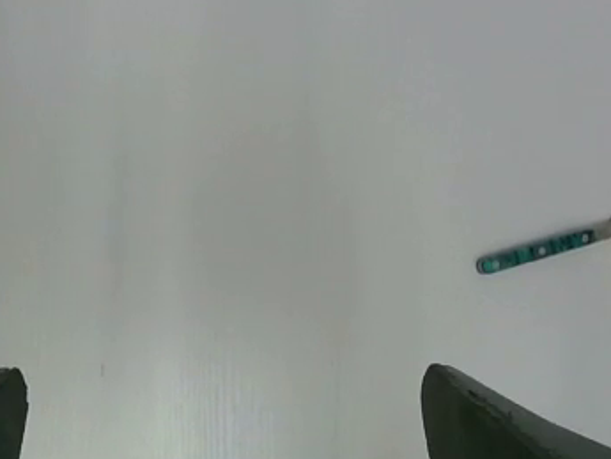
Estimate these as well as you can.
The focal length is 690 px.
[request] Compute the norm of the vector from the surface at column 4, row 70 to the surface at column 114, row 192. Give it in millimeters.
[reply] Somewhere around 88mm.
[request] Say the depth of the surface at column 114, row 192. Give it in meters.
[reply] The surface at column 114, row 192 sits about 0.389m away.
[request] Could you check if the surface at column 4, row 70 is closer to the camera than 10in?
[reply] No.
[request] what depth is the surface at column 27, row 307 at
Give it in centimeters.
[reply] 35.7cm, roughly.
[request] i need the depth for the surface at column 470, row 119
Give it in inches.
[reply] The surface at column 470, row 119 sits about 21.1in away.
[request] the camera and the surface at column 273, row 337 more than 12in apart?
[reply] Yes.
